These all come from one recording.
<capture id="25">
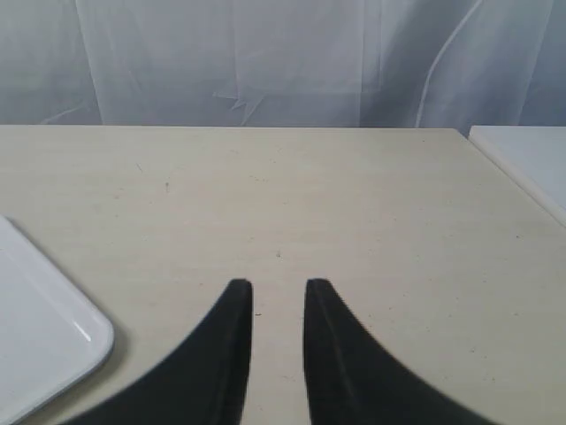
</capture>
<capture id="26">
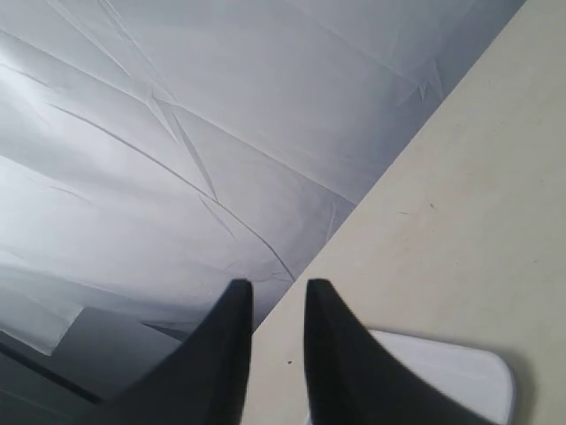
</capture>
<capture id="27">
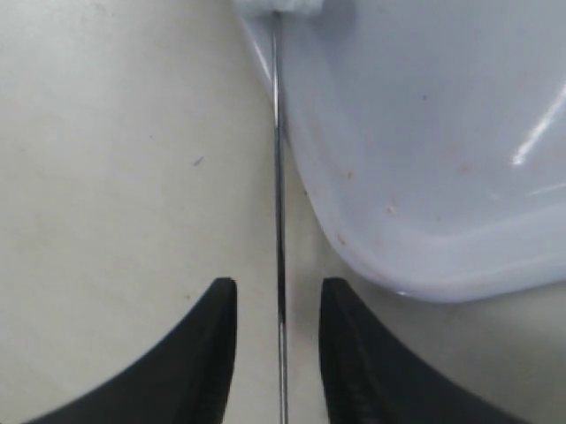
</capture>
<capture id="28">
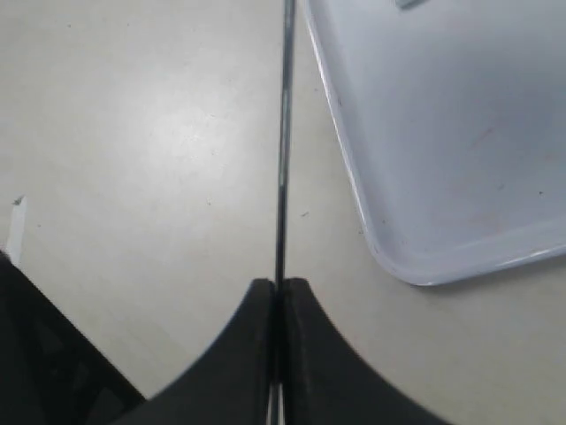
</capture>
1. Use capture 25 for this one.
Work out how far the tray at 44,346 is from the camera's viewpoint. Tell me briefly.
31.6 cm.
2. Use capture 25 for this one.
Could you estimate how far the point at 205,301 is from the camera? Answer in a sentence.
The depth is 36.3 cm.
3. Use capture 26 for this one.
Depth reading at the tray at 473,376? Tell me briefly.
About 33.3 cm.
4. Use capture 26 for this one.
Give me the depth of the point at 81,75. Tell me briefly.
Close to 77.5 cm.
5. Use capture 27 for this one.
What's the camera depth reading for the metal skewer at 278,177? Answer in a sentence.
It's roughly 13.6 cm from the lens.
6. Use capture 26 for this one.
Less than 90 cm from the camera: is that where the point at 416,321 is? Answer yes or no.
yes
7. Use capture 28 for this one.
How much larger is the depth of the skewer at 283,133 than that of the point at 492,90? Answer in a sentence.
The skewer at 283,133 sits 5.8 cm further back.
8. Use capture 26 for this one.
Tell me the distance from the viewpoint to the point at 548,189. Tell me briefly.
36.7 cm.
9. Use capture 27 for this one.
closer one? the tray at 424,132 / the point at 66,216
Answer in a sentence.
That's the tray at 424,132.
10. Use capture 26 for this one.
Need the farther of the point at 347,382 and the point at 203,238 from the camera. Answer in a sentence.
I think the point at 203,238.
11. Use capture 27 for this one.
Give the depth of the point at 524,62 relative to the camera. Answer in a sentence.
That's 10.7 cm.
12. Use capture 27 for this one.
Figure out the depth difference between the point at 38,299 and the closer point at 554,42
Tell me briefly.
Close to 7.8 cm.
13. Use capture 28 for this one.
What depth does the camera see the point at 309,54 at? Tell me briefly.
31.3 cm or so.
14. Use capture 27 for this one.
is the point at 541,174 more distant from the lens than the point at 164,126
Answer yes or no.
no
